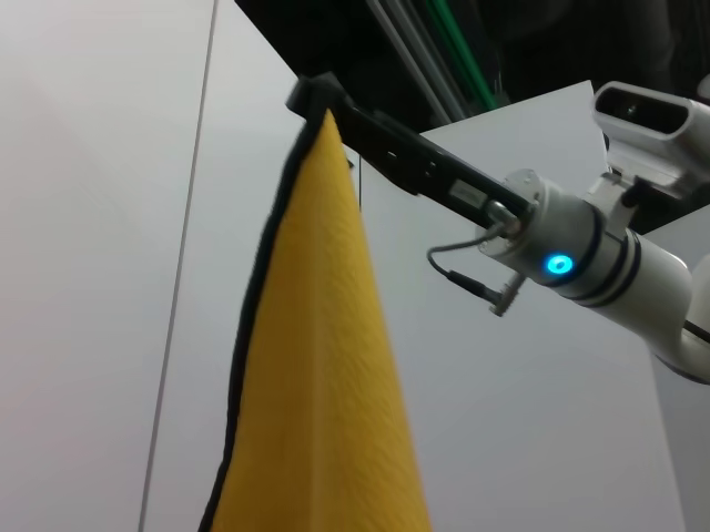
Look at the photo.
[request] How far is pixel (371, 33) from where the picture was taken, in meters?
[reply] 2.837 m
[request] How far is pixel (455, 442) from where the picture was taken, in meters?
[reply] 0.923 m
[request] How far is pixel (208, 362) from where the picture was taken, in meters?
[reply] 0.719 m
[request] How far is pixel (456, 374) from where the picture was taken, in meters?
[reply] 0.966 m
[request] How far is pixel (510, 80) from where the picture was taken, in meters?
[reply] 3.267 m
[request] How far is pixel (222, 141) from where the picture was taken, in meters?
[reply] 0.836 m
